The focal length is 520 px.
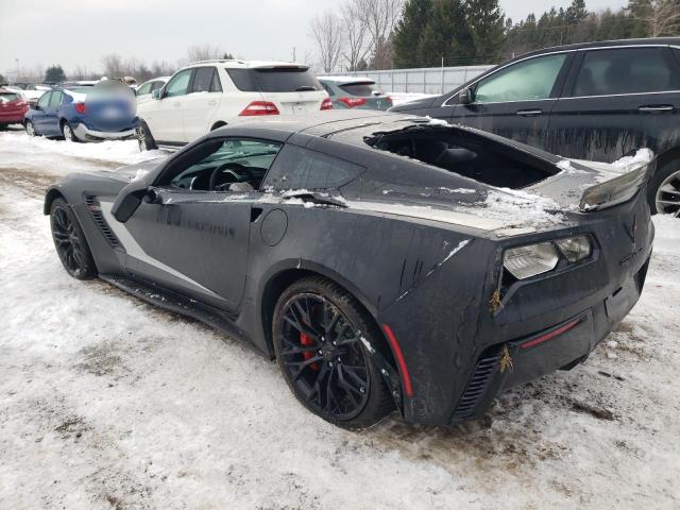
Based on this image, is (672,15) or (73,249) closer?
(73,249)

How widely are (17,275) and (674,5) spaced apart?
105 ft

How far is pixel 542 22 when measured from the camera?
5844 centimetres

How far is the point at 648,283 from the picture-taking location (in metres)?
3.77

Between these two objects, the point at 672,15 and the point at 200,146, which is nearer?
the point at 200,146

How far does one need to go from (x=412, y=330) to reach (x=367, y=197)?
650mm

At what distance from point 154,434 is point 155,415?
136 mm

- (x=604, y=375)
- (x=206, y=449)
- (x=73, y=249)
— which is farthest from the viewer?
(x=73, y=249)

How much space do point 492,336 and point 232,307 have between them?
57.6 inches

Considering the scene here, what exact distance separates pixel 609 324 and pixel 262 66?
23.5ft

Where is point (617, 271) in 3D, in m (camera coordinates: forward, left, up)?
(2.11, -1.13, -0.07)

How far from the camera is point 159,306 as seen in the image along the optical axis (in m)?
3.28

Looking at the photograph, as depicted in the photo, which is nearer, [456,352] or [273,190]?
[456,352]

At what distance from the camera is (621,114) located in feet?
15.8

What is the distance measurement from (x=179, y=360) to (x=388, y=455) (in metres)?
1.36

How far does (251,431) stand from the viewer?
90.7 inches

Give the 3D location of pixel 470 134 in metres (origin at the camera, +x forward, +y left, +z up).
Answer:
(3.02, -0.76, 0.70)

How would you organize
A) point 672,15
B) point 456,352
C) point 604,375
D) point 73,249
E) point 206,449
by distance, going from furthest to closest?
1. point 672,15
2. point 73,249
3. point 604,375
4. point 206,449
5. point 456,352

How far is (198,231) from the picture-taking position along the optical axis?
285cm

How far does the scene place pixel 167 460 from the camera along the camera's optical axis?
2135 millimetres

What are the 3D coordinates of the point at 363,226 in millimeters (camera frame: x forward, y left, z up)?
(2070, -96, 113)

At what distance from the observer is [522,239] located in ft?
5.94

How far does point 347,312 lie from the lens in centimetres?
209
